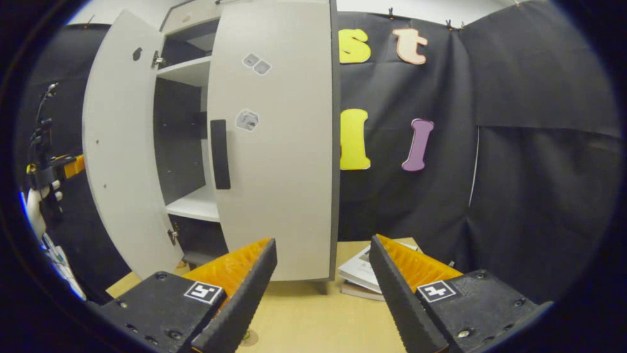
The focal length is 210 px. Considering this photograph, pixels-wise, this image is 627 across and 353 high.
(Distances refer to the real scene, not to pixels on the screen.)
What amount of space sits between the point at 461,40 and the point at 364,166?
39.95 inches

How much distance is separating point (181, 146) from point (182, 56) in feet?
1.183

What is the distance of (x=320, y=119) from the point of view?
0.393 meters

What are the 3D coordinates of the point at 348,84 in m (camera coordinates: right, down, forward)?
(0.162, -0.490, 0.854)

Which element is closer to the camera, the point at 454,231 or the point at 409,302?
the point at 409,302

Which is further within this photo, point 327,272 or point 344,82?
point 344,82

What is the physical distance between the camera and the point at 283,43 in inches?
13.33

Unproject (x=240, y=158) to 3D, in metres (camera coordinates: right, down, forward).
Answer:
(-0.158, -0.042, 0.420)

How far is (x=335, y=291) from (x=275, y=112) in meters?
0.704

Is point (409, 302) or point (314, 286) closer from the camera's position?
point (409, 302)

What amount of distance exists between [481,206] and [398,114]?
73.5cm

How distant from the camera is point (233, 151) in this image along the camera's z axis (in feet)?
1.356

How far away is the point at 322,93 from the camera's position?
375mm

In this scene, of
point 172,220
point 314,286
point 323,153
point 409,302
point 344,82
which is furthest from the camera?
point 344,82

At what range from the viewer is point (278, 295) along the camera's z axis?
61.6cm

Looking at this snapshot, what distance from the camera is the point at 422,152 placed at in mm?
880

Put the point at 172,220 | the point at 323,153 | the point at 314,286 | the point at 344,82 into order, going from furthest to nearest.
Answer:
the point at 344,82 → the point at 314,286 → the point at 172,220 → the point at 323,153

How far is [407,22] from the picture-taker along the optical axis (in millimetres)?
691

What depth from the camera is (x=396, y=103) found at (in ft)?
2.742

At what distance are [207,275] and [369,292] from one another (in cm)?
69.8

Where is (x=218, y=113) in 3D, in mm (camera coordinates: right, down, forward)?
(-206, -149, 385)

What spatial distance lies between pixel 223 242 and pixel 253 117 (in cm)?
58.0

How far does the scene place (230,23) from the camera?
1.021 ft
